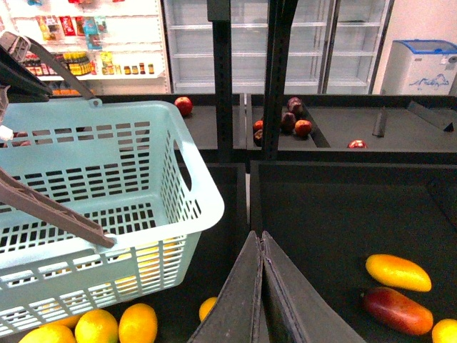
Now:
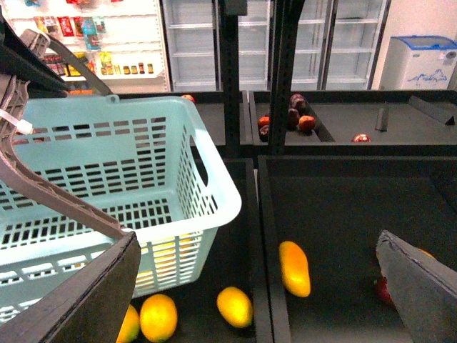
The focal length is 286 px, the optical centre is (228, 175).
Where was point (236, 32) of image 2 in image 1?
[229, 35]
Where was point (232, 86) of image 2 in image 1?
[224, 90]
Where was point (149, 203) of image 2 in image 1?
[133, 207]
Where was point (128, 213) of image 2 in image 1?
[111, 217]
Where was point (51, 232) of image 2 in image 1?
[31, 237]
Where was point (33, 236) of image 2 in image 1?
[12, 241]
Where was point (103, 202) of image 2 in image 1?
[86, 207]
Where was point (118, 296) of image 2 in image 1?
on the gripper
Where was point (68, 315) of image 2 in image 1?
on the gripper
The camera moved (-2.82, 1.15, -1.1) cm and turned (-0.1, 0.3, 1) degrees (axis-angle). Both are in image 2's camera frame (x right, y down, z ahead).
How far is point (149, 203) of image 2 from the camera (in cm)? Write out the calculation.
Match in image 1: (133, 207)
Lens distortion: small
Corrected for the turn = (133, 207) rotated by (0.1, -0.3, -1) degrees = (132, 208)
Parallax in x = 132 - 149 = -17 px
Pixels from centre = 132 - 228 = -96 px
Depth = (focal length × move right - pixels from centre × move ahead) / parallax = (286 × (-2.82) - (-96) × (-1.1)) / (-17) = (-806.52 - 105.6) / (-17) = -912.12 / (-17) = 53.7 cm
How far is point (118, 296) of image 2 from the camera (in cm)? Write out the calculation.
Match in image 1: it moves with the camera, so can't triangulate
Depth by eye ≈ 8.4 cm
